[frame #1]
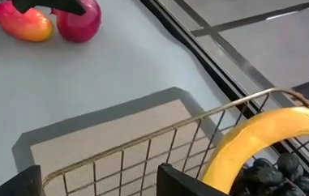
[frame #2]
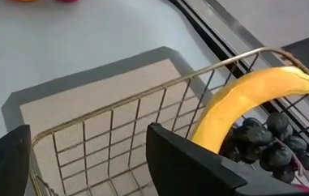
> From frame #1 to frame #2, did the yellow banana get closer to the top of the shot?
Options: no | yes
yes
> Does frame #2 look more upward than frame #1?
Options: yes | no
no
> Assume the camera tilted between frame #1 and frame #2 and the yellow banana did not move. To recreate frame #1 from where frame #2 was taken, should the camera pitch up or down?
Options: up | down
up
